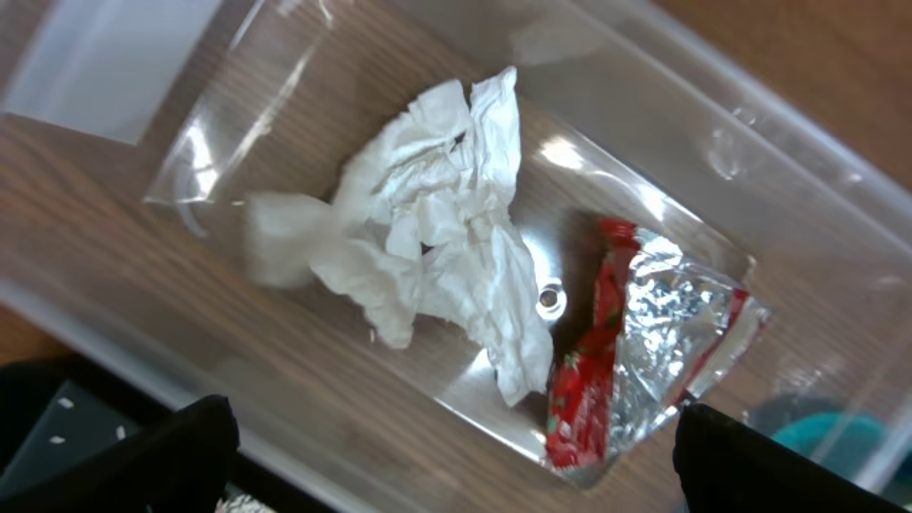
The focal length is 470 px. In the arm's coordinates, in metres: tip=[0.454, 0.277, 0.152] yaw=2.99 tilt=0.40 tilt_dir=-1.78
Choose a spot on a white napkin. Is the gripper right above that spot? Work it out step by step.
White napkin: pixel (425, 193)
Going straight down, the gripper lands at: (448, 312)
Gap right in the image: about -0.012 m
Gap up in the image: about 0.056 m
Image right, in the arm's axes = (cos(yaw), sin(yaw)) = (cos(2.99), sin(2.99)) = (-0.989, 0.151)
Image up, in the arm's axes = (-sin(yaw), cos(yaw)) = (-0.151, -0.989)
Move = gap right * image right + gap up * image up = -0.012 * (-0.989, 0.151) + 0.056 * (-0.151, -0.989) = (0.003, -0.057) m
Target = tip + move = (0.454, 0.277) + (0.003, -0.057) = (0.457, 0.220) m
Length of the move = sqrt(0.003^2 + (-0.057)^2) = 0.057 m
Lined up (within 0.02 m)? 0.057 >= 0.02, so no
